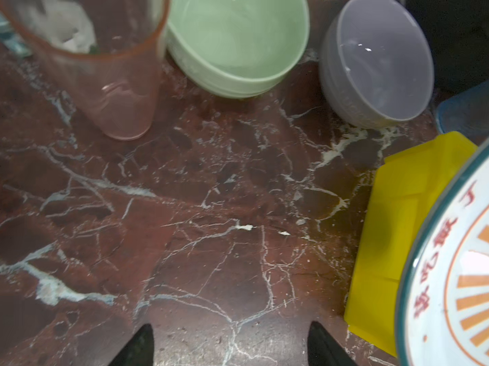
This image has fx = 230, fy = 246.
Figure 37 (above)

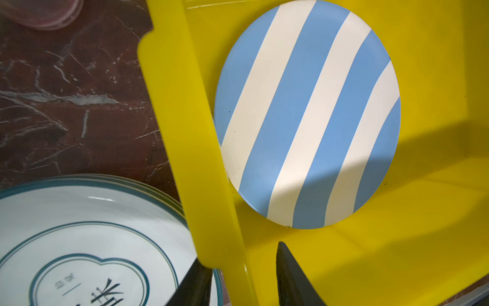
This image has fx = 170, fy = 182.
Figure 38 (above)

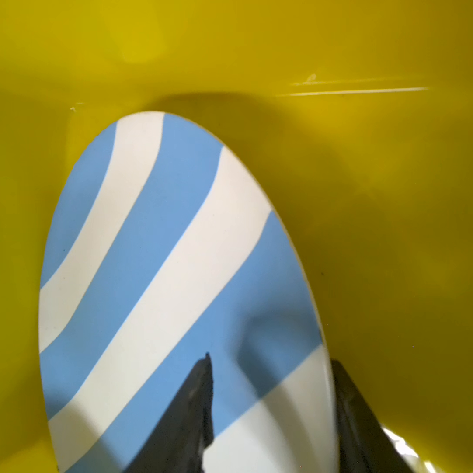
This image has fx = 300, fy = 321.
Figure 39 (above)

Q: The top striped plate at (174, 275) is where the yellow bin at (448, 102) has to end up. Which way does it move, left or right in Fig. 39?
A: left
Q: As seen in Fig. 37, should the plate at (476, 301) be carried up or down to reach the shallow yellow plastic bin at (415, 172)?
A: up
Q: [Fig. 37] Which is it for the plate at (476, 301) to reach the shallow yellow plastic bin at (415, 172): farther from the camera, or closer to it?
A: farther
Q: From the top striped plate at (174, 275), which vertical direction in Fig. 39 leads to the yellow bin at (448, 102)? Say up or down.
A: up
